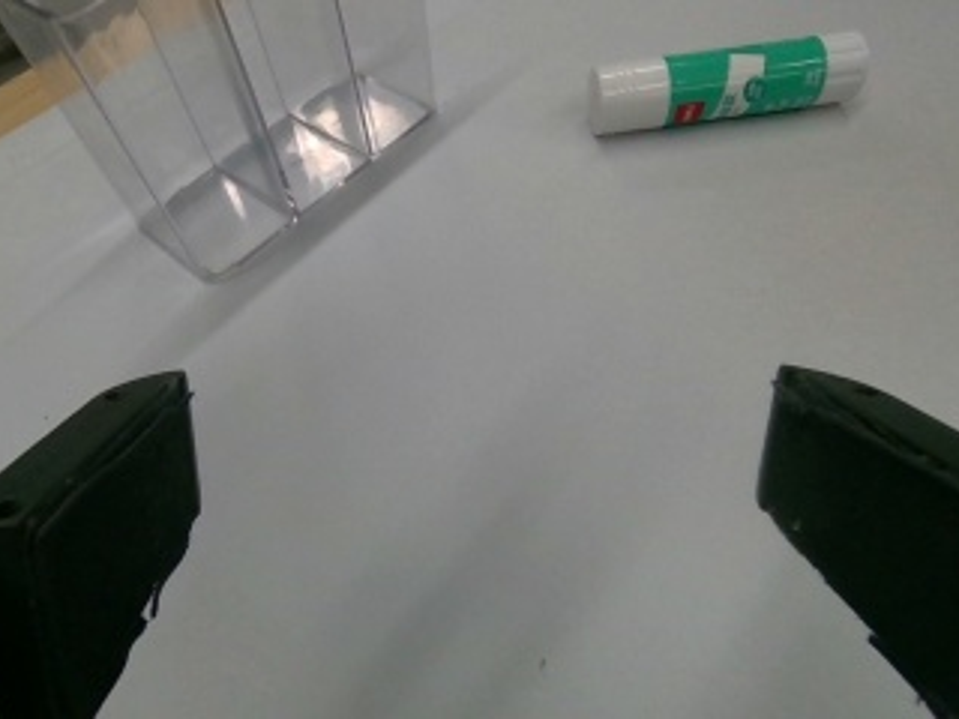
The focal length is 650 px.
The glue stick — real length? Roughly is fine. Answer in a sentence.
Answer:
My estimate is 4 inches.
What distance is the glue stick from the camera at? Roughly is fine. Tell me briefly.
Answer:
Roughly 9 inches.
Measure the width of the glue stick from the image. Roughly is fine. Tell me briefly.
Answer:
1 inch wide.
